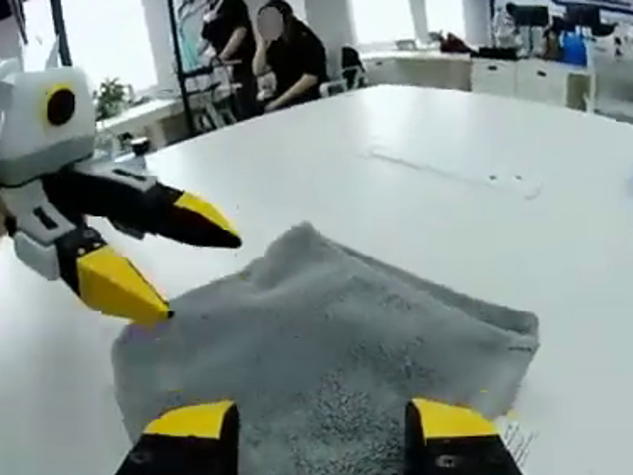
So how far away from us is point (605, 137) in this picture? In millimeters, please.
496 millimetres or so.
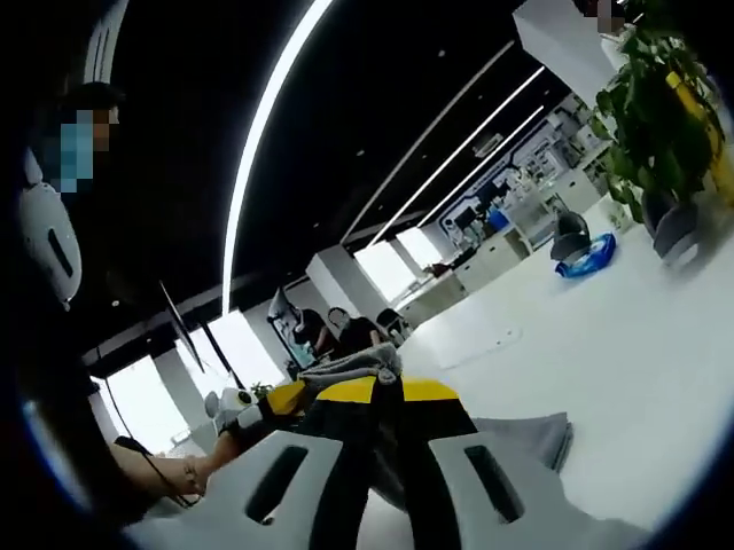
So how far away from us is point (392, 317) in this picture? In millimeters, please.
3480 millimetres or so.
